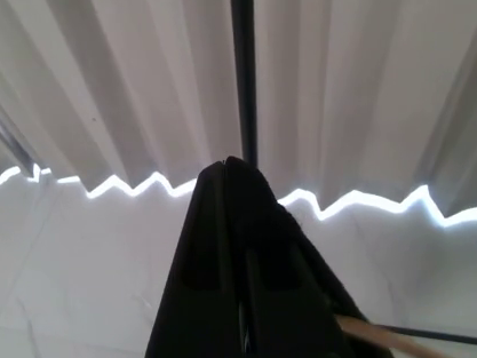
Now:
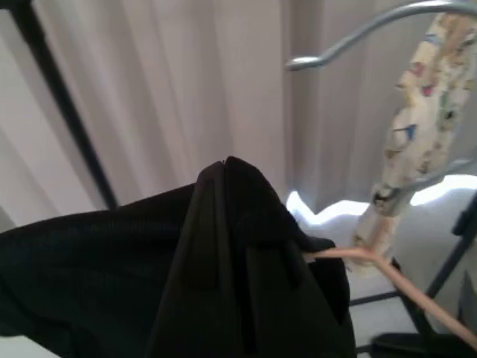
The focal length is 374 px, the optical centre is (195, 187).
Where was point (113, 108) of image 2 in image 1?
[258, 52]
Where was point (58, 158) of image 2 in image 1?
[186, 94]
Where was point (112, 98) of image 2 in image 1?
[261, 42]
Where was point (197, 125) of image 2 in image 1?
[345, 92]
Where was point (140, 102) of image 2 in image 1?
[289, 52]
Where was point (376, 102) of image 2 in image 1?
out of view
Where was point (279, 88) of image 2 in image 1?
[465, 70]
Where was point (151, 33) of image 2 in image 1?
out of view
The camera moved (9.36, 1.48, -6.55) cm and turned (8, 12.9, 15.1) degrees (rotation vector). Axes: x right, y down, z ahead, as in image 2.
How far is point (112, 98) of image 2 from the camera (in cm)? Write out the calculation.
Match in image 1: (261, 42)
Lens distortion: small
With the camera's turn undone = (261, 42) rotated by (-8, -12.9, -15.1) degrees = (145, 99)
Disparity in x = 145 - 112 = 33 px
Pixels from centre = 145 - 195 = -50 px
Depth = (focal length × move right - pixels from centre × move ahead) / disparity = (374 × 9.36 - (-50) × (-6.55)) / 33 = (3500.64 - 327.5) / 33 = 3173.14 / 33 = 96.2 cm
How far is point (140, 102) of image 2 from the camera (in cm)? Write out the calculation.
Match in image 1: (289, 52)
Lens distortion: small
With the camera's turn undone = (289, 52) rotated by (-8, -12.9, -15.1) degrees = (173, 103)
Disparity in x = 173 - 140 = 33 px
Pixels from centre = 173 - 195 = -22 px
Depth = (focal length × move right - pixels from centre × move ahead) / disparity = (374 × 9.36 - (-22) × (-6.55)) / 33 = (3500.64 - 144.1) / 33 = 3356.54 / 33 = 101.7 cm
